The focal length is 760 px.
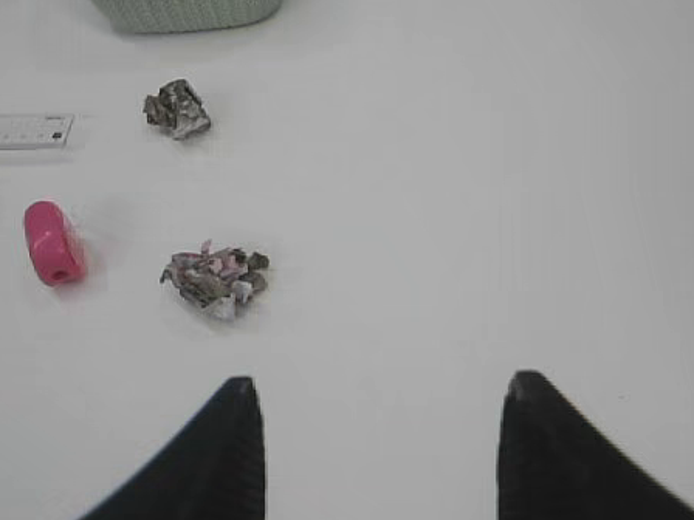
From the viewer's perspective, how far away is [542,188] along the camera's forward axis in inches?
16.84

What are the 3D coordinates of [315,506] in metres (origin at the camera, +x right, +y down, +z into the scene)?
(-0.013, 0.107, 0.335)

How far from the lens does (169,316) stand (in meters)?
0.395

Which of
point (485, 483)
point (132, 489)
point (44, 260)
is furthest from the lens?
point (44, 260)

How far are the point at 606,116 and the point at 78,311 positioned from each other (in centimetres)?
32.2

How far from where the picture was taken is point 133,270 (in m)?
0.414

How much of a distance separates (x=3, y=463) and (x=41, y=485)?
2.2 cm

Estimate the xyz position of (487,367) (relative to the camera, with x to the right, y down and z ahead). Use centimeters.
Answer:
(6.8, 5.2, 36.6)

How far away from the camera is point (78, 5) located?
554mm

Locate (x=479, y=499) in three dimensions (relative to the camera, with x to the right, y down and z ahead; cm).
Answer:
(5.7, 10.4, 33.1)

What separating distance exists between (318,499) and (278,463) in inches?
0.97

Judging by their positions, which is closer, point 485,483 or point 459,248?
point 485,483

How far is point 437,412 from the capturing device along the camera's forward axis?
0.355 m

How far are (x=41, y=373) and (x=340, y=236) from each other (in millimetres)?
163

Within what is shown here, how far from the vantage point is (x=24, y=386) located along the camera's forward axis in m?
0.378

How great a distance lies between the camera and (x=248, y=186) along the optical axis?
1.452ft

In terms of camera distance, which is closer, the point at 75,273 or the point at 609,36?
the point at 75,273

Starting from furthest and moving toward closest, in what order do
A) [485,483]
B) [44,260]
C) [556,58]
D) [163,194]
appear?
1. [556,58]
2. [163,194]
3. [44,260]
4. [485,483]

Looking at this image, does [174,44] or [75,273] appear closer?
[75,273]

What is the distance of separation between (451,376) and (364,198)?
0.120 metres

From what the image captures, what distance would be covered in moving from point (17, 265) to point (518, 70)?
32.0 centimetres

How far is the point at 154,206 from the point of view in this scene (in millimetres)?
439

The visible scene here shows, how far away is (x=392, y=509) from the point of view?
1.087 ft
